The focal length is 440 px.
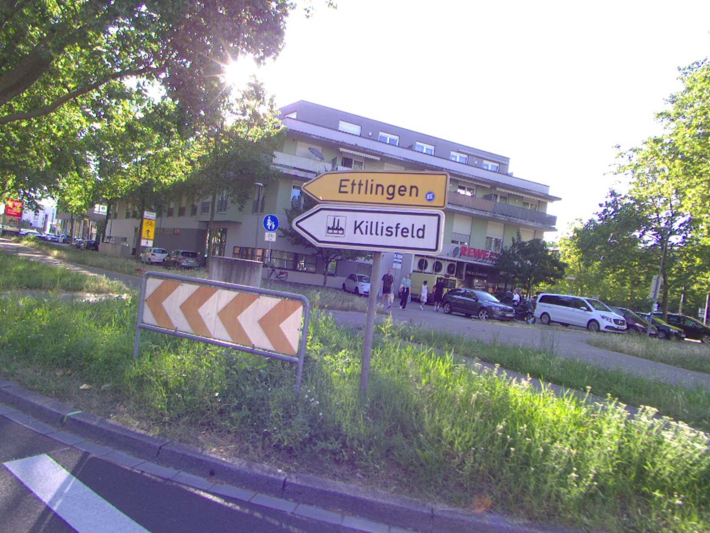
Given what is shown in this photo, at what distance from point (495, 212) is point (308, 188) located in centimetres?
1914

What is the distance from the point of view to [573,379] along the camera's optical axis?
755cm

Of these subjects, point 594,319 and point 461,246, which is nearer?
point 461,246

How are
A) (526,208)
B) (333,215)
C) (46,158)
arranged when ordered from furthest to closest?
(526,208)
(46,158)
(333,215)

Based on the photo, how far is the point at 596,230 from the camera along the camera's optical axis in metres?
31.2

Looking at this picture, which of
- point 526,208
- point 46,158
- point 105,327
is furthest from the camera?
point 526,208

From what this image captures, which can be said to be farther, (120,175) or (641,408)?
(120,175)

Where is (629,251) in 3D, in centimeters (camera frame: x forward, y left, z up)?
(3107, -1935, 104)

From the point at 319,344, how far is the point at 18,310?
13.7ft

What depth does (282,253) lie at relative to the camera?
3429 centimetres

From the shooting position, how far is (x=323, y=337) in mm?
6482

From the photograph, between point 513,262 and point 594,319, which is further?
point 513,262

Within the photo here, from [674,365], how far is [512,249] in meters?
25.2

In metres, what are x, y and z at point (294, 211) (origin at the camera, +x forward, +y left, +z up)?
(31.69, 4.36, 3.80)

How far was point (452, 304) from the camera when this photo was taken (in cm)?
2298

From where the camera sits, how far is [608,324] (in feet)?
76.1

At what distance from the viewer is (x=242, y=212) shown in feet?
125

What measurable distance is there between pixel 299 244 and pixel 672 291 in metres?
23.6

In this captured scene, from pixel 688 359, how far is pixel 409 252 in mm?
13154

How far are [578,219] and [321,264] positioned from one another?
38853 mm

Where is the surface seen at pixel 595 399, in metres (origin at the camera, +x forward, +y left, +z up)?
(6.59, -3.62, -1.94)

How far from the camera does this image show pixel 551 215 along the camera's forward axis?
4236 cm

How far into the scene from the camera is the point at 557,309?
25.9 meters
